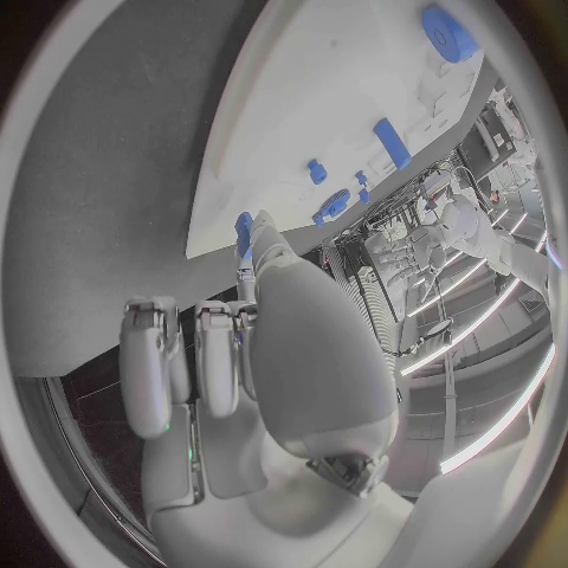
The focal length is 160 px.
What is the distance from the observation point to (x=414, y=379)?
7.823 feet

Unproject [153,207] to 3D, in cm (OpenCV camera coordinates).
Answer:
(-9.4, -4.6, 9.2)

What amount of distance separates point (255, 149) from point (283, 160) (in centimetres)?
2.7

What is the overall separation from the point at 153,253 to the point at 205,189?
3.40 inches

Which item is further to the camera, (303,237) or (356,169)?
(303,237)

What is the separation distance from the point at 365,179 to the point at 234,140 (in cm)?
22.1

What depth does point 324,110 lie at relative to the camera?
7.2 centimetres

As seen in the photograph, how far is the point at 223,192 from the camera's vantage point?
0.385 feet

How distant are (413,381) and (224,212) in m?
3.924

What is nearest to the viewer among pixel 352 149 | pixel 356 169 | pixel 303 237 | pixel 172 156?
pixel 172 156

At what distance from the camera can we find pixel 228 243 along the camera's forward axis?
0.209 m

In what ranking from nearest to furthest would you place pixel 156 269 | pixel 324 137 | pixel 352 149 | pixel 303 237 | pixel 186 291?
1. pixel 324 137
2. pixel 352 149
3. pixel 156 269
4. pixel 186 291
5. pixel 303 237

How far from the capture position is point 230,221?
16.4 cm

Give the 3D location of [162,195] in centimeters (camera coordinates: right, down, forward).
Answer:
(-8.4, -5.1, 9.0)

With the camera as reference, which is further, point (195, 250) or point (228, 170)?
point (195, 250)

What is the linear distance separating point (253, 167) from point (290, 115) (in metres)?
0.036

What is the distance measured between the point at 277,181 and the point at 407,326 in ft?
13.479

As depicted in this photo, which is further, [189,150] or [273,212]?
[273,212]

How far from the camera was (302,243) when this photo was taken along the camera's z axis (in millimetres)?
490

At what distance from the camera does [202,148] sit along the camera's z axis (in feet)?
0.263

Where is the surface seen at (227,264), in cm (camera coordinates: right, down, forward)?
(-9.8, -3.0, 29.1)

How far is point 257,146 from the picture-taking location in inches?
3.09

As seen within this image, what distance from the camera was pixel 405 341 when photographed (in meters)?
2.624
